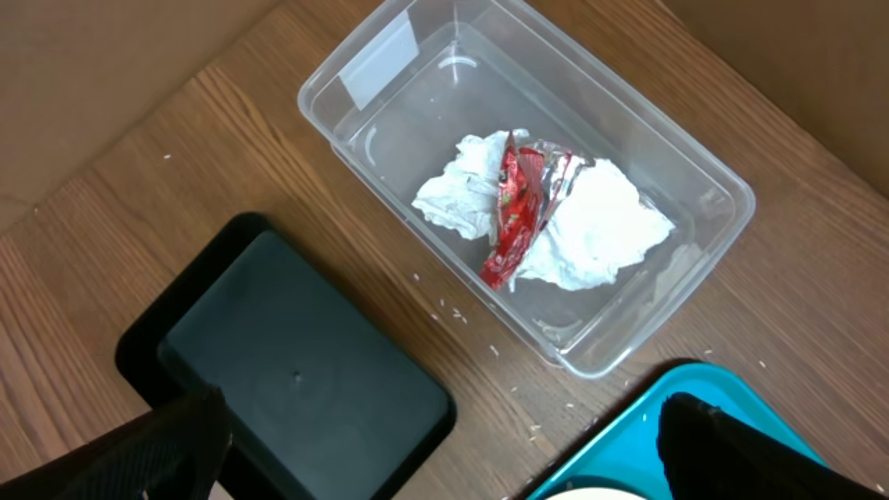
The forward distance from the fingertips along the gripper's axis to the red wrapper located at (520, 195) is 30 centimeters.
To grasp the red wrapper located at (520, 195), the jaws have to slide right.
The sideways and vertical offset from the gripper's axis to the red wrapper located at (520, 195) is 6 centimeters to the right and 5 centimeters down.
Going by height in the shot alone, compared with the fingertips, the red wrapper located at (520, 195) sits higher.
